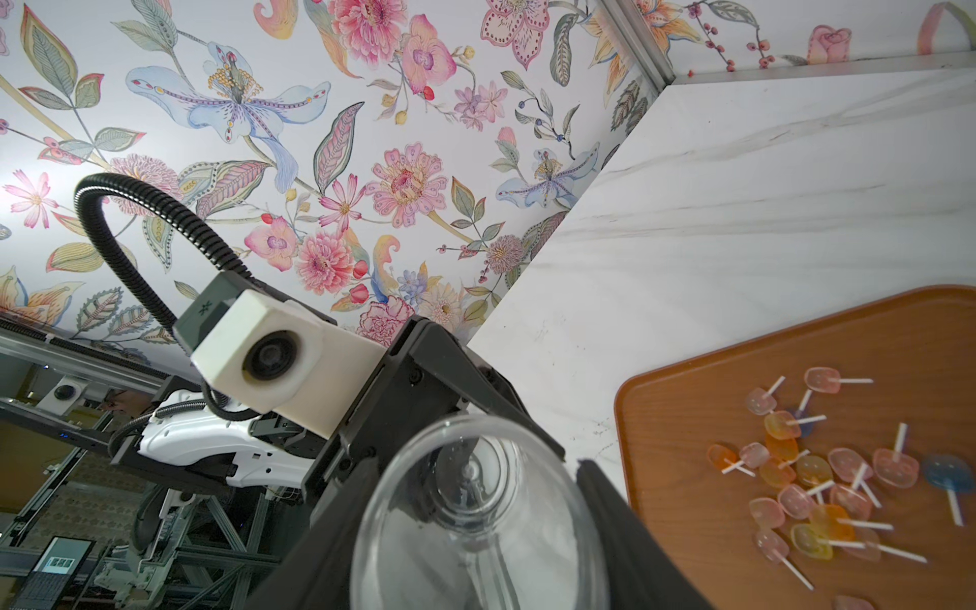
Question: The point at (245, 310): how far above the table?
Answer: 0.404 m

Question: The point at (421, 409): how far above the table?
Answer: 0.318 m

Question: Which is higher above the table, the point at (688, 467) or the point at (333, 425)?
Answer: the point at (333, 425)

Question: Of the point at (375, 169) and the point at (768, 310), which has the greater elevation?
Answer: the point at (375, 169)

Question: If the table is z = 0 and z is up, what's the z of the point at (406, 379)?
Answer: 0.334 m

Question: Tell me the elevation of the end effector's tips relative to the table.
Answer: 0.333 m

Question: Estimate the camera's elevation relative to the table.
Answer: 0.403 m

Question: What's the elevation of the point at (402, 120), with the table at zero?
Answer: 0.353 m

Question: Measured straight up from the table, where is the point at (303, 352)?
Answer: 0.381 m

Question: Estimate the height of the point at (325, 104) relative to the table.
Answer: 0.463 m

